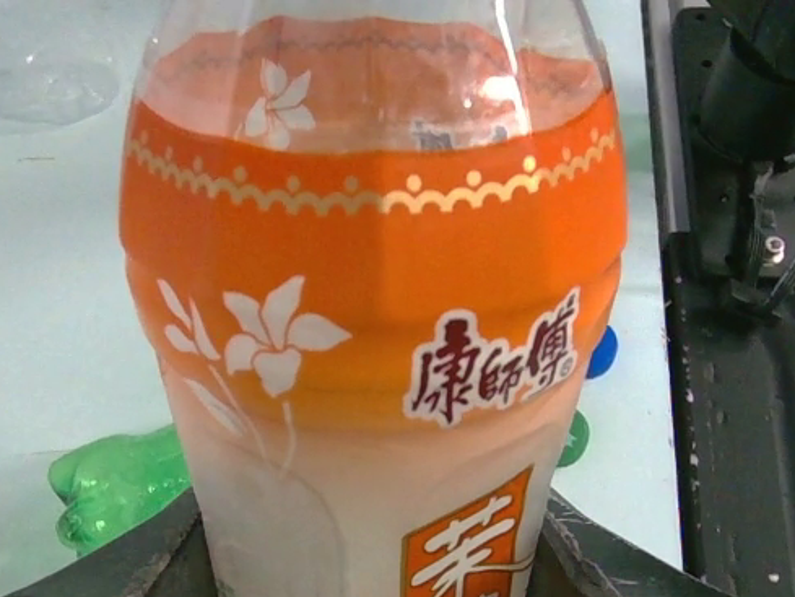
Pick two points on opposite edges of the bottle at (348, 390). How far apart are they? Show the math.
Real size ≈ 4.9 cm
Opposite edges: (168, 390), (579, 390)
Size in pixels = 579 - 168 = 411 px
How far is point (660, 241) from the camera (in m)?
0.392
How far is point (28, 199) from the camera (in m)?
0.440
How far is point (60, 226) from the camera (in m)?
0.429
